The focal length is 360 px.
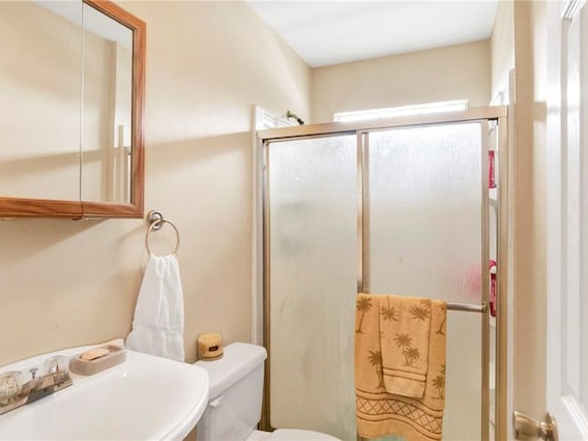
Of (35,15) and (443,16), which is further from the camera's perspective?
(443,16)

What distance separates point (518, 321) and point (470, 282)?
236mm

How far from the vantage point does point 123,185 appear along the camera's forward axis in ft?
3.80

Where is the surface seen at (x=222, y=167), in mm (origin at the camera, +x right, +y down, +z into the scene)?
(-363, -268, 1784)

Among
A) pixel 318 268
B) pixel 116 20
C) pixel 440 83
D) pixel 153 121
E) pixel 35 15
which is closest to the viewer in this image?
pixel 35 15

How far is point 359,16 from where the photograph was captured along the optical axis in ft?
7.00

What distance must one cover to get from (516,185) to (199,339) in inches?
59.4

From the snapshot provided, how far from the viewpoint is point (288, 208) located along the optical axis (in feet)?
6.67

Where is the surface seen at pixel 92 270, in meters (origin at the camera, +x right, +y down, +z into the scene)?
(-0.64, 0.16, 1.11)

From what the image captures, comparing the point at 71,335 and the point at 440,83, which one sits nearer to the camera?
the point at 71,335

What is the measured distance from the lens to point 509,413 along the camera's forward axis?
61.1 inches

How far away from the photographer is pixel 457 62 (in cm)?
254

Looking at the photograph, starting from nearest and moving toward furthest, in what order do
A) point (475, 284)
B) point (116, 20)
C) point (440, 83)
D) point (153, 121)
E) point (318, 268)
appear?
point (116, 20)
point (153, 121)
point (475, 284)
point (318, 268)
point (440, 83)

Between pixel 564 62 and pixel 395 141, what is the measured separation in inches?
45.6

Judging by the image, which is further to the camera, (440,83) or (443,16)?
(440,83)

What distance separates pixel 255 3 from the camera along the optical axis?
78.0 inches

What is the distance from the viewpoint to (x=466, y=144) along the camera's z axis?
1648 mm

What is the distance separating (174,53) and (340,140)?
0.90 m

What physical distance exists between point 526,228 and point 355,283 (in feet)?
2.61

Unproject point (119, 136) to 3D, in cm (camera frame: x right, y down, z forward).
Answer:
(-57, -27, 114)

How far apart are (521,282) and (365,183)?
80cm

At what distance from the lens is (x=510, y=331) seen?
1.55 meters

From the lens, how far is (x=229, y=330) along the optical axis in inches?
71.6
